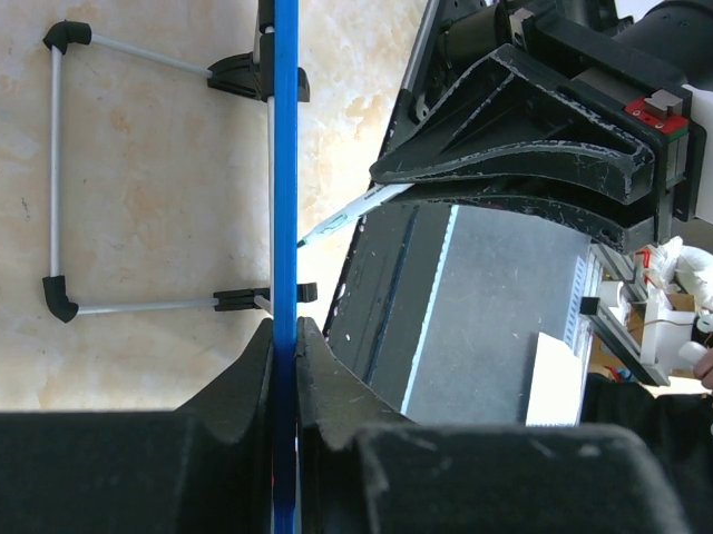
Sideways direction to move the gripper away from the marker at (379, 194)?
left

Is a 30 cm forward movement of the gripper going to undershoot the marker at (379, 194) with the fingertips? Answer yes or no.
no

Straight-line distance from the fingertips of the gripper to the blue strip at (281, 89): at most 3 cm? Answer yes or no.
no

